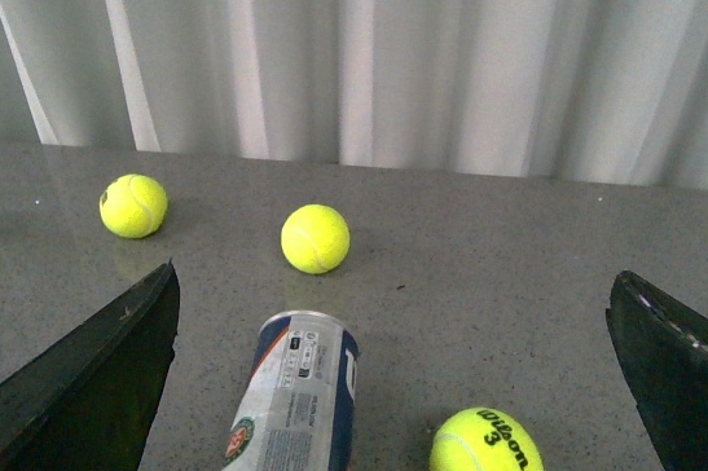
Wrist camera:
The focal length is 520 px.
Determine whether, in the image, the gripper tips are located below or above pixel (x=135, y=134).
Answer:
Below.
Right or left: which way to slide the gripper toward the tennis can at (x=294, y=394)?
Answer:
Left.
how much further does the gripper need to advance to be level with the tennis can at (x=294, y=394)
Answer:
~13.1 cm.
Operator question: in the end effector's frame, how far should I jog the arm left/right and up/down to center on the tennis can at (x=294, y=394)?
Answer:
Left 3.9 cm and down 21.4 cm.
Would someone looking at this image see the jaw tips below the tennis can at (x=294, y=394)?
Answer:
No.
